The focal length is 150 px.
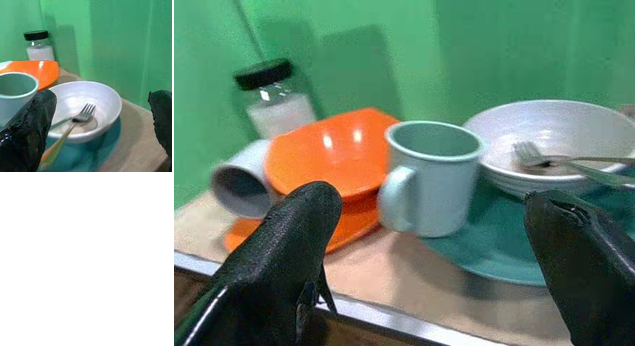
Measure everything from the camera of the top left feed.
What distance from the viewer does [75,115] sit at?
0.963 feet

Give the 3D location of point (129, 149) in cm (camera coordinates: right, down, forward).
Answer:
(7.1, 10.3, 23.2)

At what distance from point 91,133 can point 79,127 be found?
0.254 feet

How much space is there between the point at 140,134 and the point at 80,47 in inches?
11.78

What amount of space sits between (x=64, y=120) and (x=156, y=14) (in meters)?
0.247

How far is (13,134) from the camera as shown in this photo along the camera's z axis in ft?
0.196

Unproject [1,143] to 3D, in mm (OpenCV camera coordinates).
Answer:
(-32, 22, 57)

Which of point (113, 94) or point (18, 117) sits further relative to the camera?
point (113, 94)

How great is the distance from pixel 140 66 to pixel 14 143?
0.276 meters

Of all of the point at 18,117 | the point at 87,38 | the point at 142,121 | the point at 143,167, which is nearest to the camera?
the point at 18,117

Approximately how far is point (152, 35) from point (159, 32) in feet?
0.045

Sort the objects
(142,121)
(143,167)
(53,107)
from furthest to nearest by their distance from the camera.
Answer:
1. (142,121)
2. (143,167)
3. (53,107)

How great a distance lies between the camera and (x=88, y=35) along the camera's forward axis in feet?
1.299

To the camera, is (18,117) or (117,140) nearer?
(18,117)

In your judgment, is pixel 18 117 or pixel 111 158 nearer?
pixel 18 117

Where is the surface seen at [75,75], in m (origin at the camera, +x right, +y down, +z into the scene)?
(-0.035, -0.036, 0.508)

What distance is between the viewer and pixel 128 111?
0.317m

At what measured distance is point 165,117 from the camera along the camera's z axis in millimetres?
77

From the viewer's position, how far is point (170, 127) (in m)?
0.072

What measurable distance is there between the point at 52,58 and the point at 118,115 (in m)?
0.436

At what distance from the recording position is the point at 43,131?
0.257 ft

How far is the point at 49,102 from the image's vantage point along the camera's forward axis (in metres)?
0.090

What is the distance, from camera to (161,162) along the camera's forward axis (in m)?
0.210
